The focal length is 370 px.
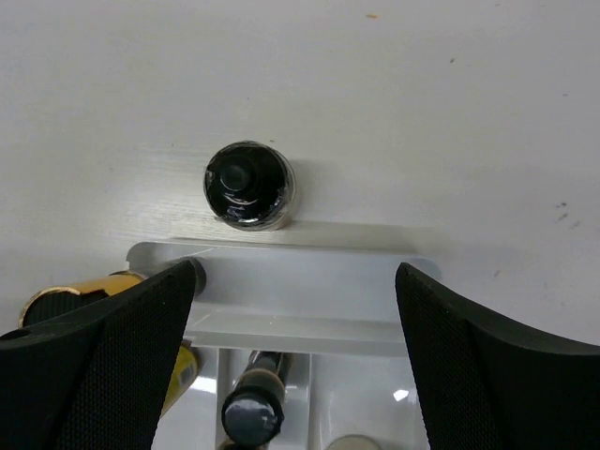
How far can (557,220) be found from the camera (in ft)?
1.123

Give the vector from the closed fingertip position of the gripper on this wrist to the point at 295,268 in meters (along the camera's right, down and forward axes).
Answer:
(-0.006, 0.025, 0.199)

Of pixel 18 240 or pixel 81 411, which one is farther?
pixel 18 240

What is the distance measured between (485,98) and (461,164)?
66 millimetres

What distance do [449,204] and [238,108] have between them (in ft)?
0.722

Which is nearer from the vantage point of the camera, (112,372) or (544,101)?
(112,372)

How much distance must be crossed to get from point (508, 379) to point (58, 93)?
1.421ft

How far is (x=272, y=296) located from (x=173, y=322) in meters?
0.225

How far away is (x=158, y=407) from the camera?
0.378 ft

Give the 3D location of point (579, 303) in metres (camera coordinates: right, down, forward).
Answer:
(0.255, 0.076, 0.341)

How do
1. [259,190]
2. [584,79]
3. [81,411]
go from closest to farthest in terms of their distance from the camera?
[81,411] → [259,190] → [584,79]

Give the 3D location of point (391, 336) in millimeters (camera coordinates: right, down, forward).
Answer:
(78, 107, 344)

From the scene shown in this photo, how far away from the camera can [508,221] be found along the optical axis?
34.4cm

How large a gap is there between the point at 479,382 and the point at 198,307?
1.025 ft

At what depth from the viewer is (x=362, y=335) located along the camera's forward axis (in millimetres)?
345

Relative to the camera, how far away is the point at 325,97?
0.349 meters

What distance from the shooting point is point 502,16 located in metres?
0.345

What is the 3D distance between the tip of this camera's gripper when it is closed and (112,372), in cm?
7.6

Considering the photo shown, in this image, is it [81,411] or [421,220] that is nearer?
[81,411]

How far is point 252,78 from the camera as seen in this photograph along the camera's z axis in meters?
0.351

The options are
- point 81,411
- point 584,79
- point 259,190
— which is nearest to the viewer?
point 81,411

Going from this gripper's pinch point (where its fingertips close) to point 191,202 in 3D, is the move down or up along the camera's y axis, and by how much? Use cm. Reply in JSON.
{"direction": "up", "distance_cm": 3.8}

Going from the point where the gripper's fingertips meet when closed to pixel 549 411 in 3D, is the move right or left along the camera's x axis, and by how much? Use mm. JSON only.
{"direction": "right", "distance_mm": 44}

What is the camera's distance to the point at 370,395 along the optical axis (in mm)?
344

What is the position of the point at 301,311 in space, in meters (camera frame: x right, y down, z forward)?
(-0.007, 0.084, 0.347)

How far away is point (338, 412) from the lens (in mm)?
344

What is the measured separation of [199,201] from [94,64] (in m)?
0.171
